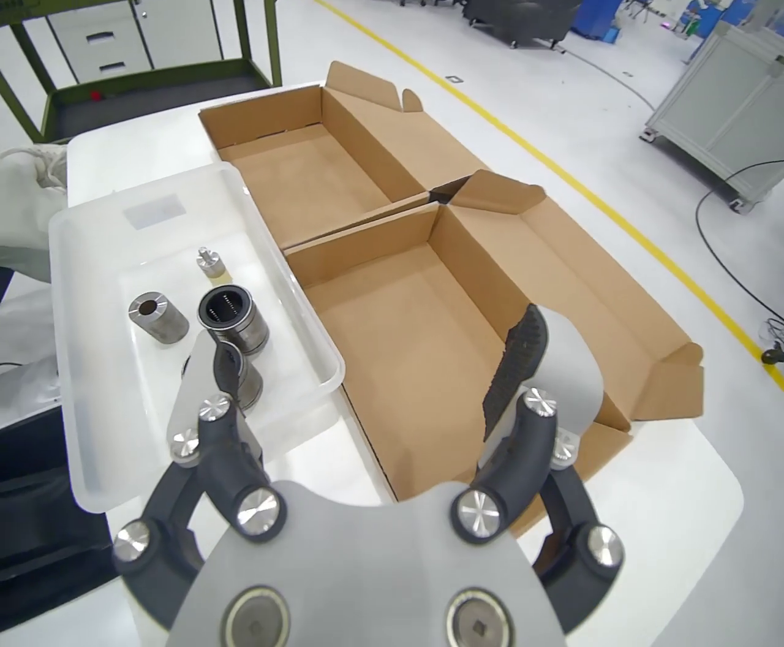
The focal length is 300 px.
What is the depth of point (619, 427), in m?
0.27
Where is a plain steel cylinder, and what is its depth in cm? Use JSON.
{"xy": [150, 310], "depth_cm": 30.4}
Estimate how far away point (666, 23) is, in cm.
509.0
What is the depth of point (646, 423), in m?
0.35
